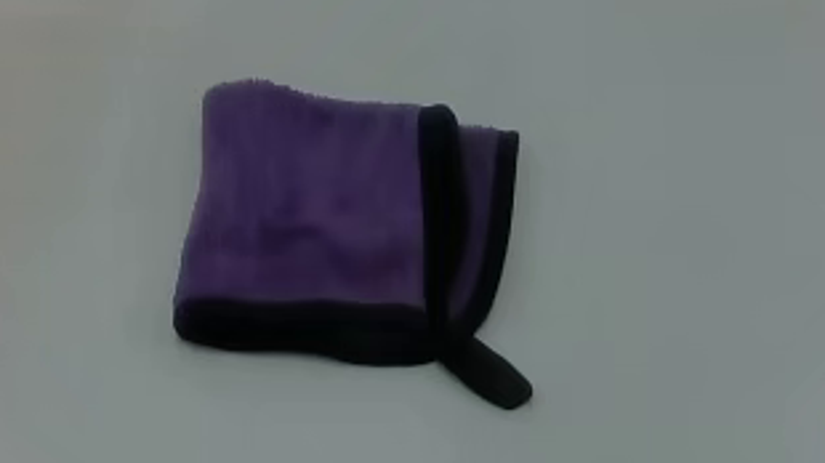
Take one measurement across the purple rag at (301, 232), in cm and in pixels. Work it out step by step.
Real size ≈ 11.2 cm
Endpoints: (192, 217), (500, 261)
Size in pixels = √((500 - 192)² + (261 - 217)²) = 311 px
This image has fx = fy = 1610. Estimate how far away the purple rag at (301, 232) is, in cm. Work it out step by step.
Depth = focal length · real size / size in pixels = 1610 · 11.2 / 311 = 58.0 cm
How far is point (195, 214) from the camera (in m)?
0.584
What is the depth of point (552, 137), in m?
0.626
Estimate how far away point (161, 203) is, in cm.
60.4
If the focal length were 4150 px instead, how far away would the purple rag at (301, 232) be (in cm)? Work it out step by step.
Depth = focal length · real size / size in pixels = 4150 · 11.2 / 311 = 149.5 cm
